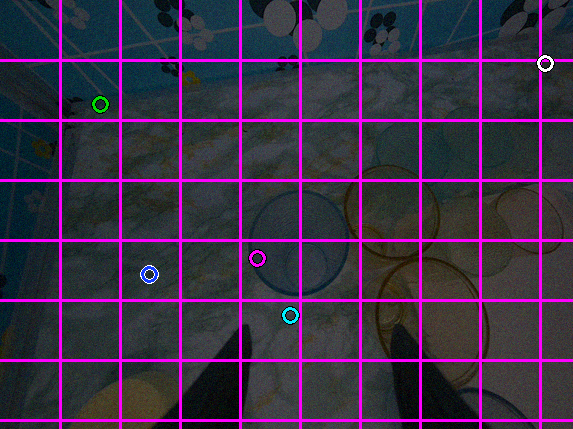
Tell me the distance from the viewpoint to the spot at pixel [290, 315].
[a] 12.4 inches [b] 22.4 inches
a
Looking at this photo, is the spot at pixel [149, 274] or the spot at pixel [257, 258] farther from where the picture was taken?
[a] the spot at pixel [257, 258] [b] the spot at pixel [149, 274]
b
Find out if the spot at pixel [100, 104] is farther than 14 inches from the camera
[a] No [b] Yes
b
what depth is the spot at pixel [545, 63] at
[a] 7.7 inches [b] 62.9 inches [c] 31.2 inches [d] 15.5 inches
d
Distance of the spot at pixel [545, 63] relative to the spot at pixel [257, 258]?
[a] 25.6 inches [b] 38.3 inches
a
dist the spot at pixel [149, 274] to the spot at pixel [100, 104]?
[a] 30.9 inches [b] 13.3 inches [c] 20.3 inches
b
